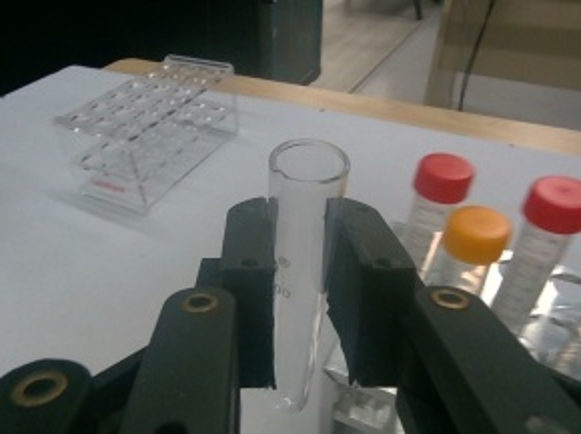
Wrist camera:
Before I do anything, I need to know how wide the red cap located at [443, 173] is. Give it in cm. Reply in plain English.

To grasp the red cap located at [443, 173], the gripper must open about 1.9 cm.

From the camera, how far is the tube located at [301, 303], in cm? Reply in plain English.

The tube located at [301, 303] appears at a camera distance of 9.5 cm.

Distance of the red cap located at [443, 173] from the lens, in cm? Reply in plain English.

From the viewpoint of this photo, the red cap located at [443, 173] is 16.2 cm away.

